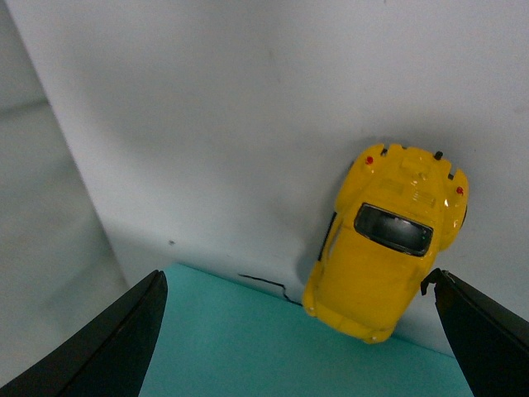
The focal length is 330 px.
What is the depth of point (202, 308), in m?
0.20
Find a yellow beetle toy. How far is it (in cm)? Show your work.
Location: (388, 244)
Opposite edges: (335, 214), (432, 263)
Size in pixels = √((432 − 335)² + (263 − 214)²) = 109 px
Real size ≈ 3.8 cm
Distance from the camera = focal length × real size ÷ size in pixels = 330 × 3.8 ÷ 109 = 11.5 cm
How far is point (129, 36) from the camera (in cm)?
15.9
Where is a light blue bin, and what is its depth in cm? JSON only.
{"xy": [273, 347], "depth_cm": 17.4}
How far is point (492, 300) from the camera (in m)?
0.08
